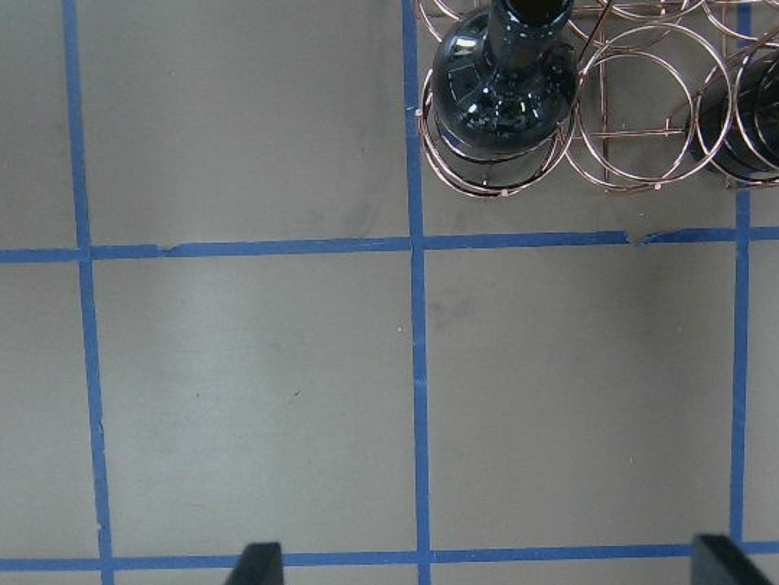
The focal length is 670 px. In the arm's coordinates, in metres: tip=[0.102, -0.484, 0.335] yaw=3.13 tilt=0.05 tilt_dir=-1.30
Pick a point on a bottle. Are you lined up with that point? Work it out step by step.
Bottle: pixel (505, 71)
Spot straight below the gripper: (458, 365)
Gap right in the image ≈ 0.018 m
Gap up in the image ≈ 0.152 m
Image right, in the arm's axes = (cos(yaw), sin(yaw)) = (cos(3.13), sin(3.13)) = (-1.000, 0.012)
Image up, in the arm's axes = (-sin(yaw), cos(yaw)) = (-0.012, -1.000)
Move = gap right × image right + gap up × image up = 0.018 × (-1.000, 0.012) + 0.152 × (-0.012, -1.000) = (-0.020, -0.152) m
Goal = tip + move = (0.102, -0.484) + (-0.020, -0.152) = (0.082, -0.636) m
Distance to move = √((-0.020)² + (-0.152)²) = 0.153 m
Lined up (within 0.02 m)? 0.153 ≥ 0.02, so no
